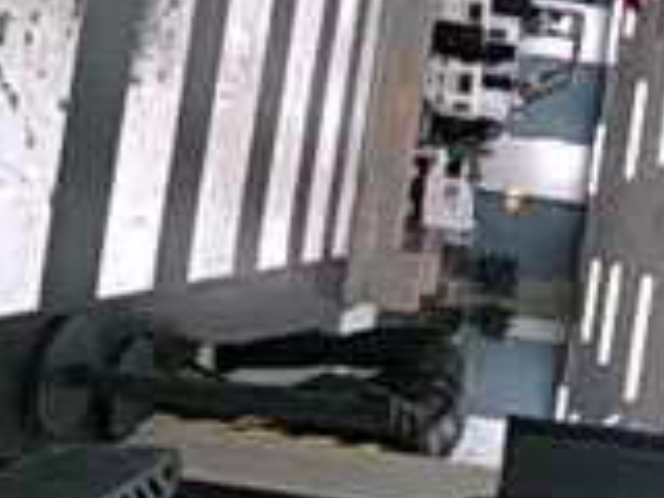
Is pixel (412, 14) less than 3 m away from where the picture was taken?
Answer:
No.
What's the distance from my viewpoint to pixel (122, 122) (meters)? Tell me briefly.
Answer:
The estimated depth of pixel (122, 122) from the camera is 2.663 m.
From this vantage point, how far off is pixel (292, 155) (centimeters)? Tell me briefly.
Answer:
Looking through the camera, pixel (292, 155) is about 465.8 cm away.
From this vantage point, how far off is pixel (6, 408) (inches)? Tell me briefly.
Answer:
Looking through the camera, pixel (6, 408) is about 91.3 in away.
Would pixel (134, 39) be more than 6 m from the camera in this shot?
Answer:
No.
